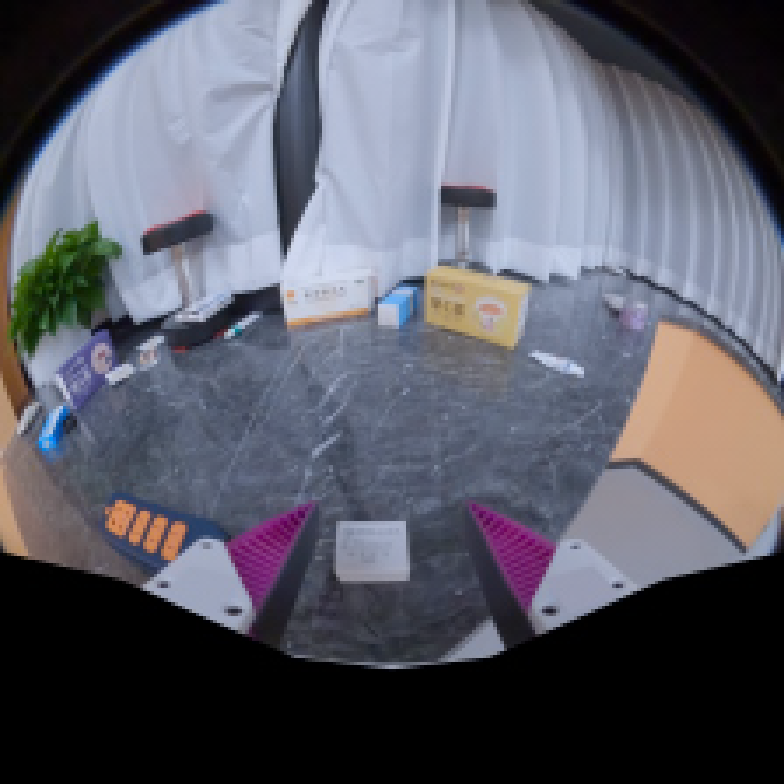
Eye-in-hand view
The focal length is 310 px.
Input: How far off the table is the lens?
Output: about 9.2 inches
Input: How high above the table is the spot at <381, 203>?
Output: about 8.6 inches
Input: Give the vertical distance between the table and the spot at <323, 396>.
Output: about 0.0 inches
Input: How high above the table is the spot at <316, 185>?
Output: about 10.6 inches
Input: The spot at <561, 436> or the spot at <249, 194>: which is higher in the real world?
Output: the spot at <249, 194>
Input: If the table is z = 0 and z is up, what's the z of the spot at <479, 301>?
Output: about 2.7 inches
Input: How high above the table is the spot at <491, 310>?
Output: about 2.2 inches
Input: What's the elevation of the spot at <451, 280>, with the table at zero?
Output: about 3.7 inches
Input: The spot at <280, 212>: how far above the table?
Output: about 8.7 inches
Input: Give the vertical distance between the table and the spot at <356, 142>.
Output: about 13.9 inches
